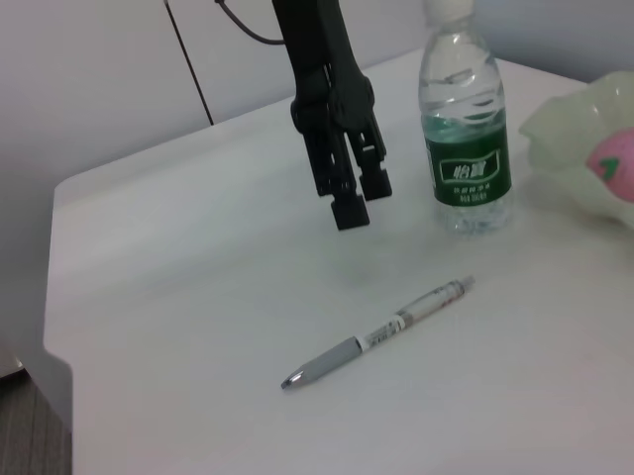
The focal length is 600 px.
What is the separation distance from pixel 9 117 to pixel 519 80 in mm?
638

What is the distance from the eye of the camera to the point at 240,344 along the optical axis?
42.7 cm

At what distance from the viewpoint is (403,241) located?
1.604ft

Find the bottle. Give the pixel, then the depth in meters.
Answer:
(466, 139), 0.425 meters

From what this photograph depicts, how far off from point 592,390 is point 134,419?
0.276m

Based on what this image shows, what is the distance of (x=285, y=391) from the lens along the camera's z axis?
0.376m

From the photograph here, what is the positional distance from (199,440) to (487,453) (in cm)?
16.6

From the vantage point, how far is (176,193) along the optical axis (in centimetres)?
68.7

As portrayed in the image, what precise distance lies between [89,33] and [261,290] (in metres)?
0.488

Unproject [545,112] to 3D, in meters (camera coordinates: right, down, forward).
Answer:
(0.183, -0.105, 0.499)

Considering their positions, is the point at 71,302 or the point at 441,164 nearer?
the point at 441,164

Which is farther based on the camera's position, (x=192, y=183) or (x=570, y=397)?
(x=192, y=183)

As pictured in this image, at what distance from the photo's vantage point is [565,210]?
1.543 feet

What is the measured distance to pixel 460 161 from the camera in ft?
1.428

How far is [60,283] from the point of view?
1.874ft

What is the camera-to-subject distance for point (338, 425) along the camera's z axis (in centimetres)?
34.4

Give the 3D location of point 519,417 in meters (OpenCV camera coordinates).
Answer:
(0.103, 0.094, 0.320)

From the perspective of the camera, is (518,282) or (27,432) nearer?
(518,282)
